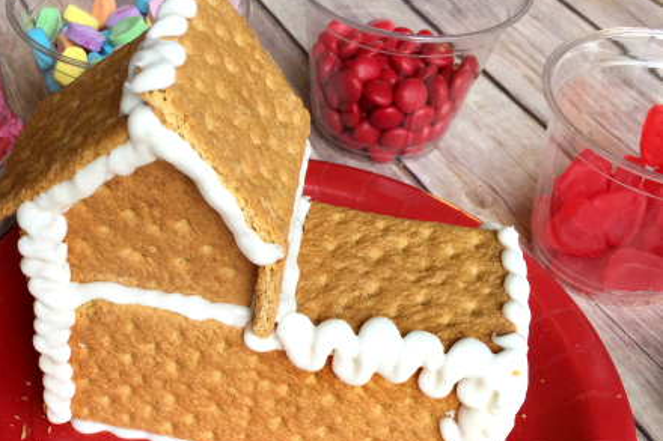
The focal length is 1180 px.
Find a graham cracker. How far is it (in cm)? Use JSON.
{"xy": [249, 398], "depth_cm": 38.8}
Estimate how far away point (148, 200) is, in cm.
33.8
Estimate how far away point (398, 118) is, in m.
0.48
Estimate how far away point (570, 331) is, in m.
0.41
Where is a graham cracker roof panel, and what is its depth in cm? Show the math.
Location: (403, 274)
Opposite edges: (300, 253), (508, 297)
Size in pixels = sqrt((508 - 300)^2 + (297 - 253)^2) = 213 px
Real size: about 6.8 cm
Depth = focal length * real size / size in pixels = 1180 * 6.8 / 213 = 37.7 cm
